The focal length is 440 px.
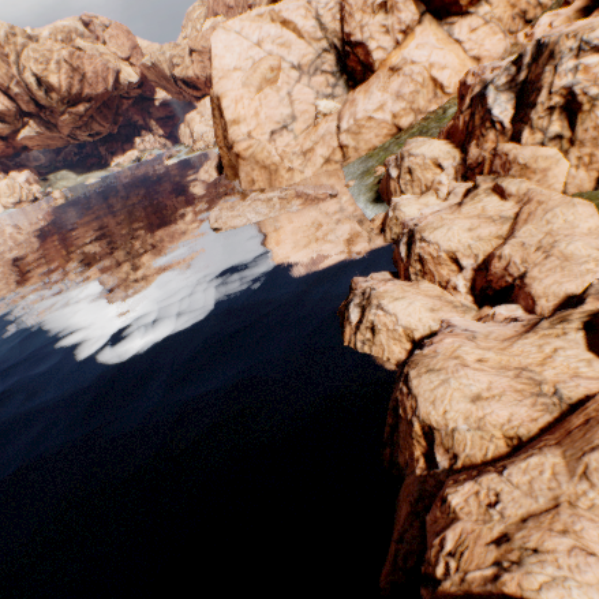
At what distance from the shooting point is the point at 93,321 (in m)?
32.6

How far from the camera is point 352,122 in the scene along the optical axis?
2035 inches

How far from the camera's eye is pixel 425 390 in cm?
1218

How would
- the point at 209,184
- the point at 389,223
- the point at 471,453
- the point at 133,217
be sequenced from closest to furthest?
1. the point at 471,453
2. the point at 389,223
3. the point at 133,217
4. the point at 209,184

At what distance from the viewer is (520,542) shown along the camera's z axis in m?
7.13

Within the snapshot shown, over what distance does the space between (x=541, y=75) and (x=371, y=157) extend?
24.6 meters

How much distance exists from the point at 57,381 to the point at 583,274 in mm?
27304

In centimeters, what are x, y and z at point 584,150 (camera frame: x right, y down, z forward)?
(1405, -736, 2297)

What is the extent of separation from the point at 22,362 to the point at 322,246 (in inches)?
918

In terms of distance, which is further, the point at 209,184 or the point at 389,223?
the point at 209,184

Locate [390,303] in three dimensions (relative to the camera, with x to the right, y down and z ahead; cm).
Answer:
(400, 21, 1987)

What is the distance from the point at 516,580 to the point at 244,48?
6495cm

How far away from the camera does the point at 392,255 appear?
28606 mm

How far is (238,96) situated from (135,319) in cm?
3900

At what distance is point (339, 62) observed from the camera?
60111mm

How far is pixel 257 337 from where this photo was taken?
24.2 metres

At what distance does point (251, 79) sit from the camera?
190ft

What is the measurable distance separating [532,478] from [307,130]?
57179 mm

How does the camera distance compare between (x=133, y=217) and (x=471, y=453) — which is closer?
(x=471, y=453)

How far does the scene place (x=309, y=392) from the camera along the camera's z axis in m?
18.9

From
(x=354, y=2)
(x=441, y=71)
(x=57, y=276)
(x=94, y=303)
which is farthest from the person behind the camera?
(x=354, y=2)

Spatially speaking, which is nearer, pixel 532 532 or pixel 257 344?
pixel 532 532

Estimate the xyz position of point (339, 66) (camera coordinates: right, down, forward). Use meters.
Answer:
(5.08, -31.47, 60.26)
